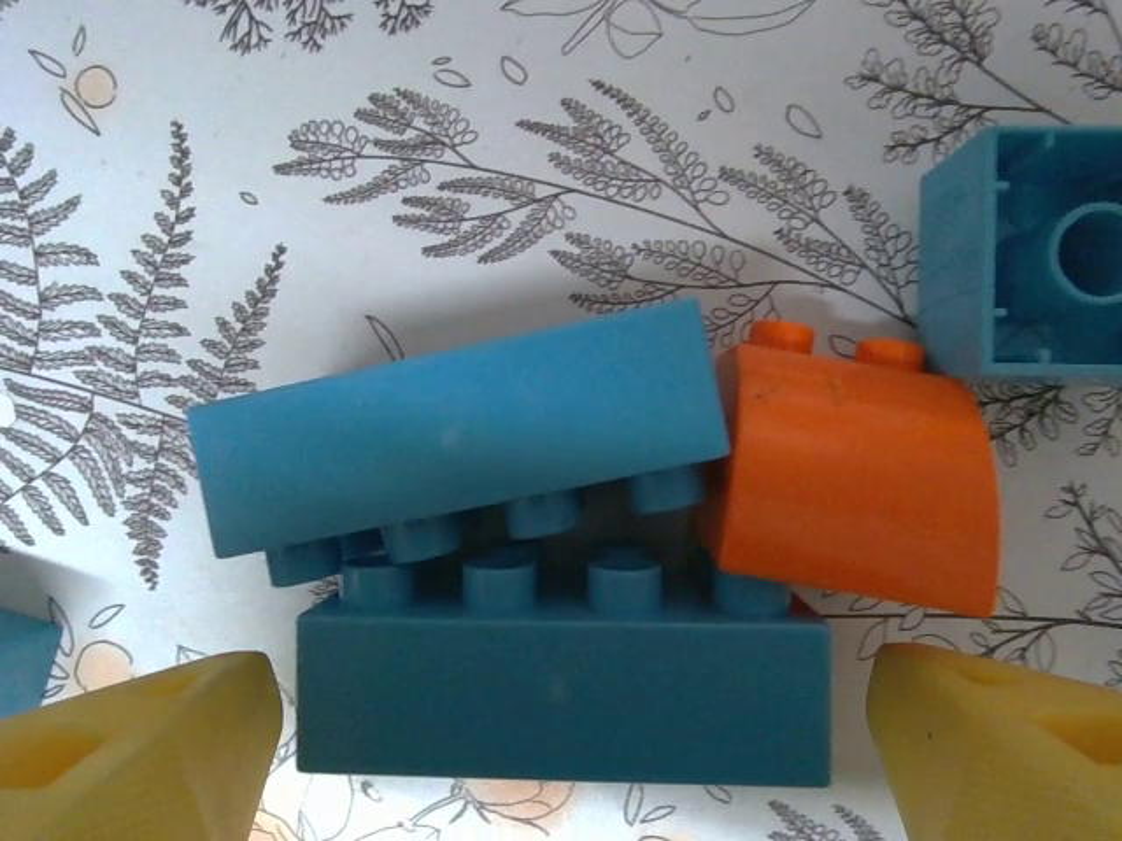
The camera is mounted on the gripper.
Question: Suppose the orange lego at pixel x=854, y=486 got nudged directly away from the long blue lego at pixel x=519, y=421. Would it move to the right or left in the image? Format: JSON
Answer: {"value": "right"}

Question: Drawing a vertical line through the long blue lego at pixel x=519, y=421, how many of the light blue lego at pixel x=1022, y=209 and the long blue lego at pixel x=519, y=421 lie strictly to its left in the picture: one or none? Format: JSON
Answer: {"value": "none"}

Question: Which is nearer to bumping into the top border of the picture: the light blue lego at pixel x=1022, y=209 or the orange lego at pixel x=854, y=486? Format: JSON
Answer: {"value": "the light blue lego"}

Question: To tow the light blue lego at pixel x=1022, y=209 toward the nearer side edge of the picture, do you pull it right? Format: JSON
Answer: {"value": "yes"}

